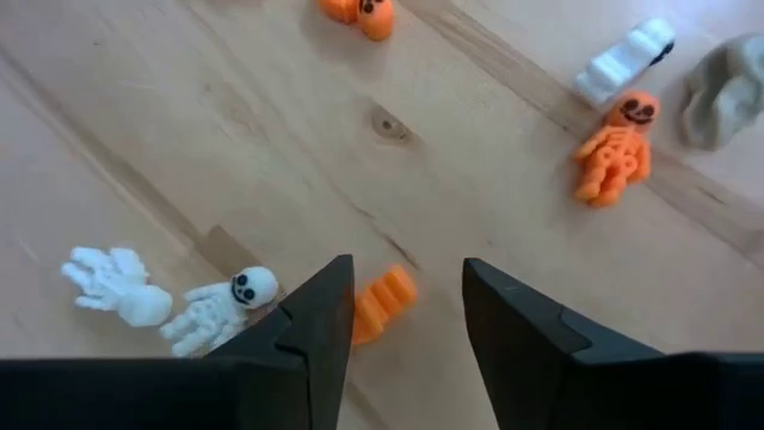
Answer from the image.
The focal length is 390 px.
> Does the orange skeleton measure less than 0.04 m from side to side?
yes
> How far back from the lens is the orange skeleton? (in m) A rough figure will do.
The orange skeleton lies at roughly 0.11 m from the camera.
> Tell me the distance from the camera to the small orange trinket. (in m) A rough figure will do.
The depth at the small orange trinket is 0.11 m.
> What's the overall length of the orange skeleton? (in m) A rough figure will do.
Along its longest axis, the orange skeleton measures 0.03 m.
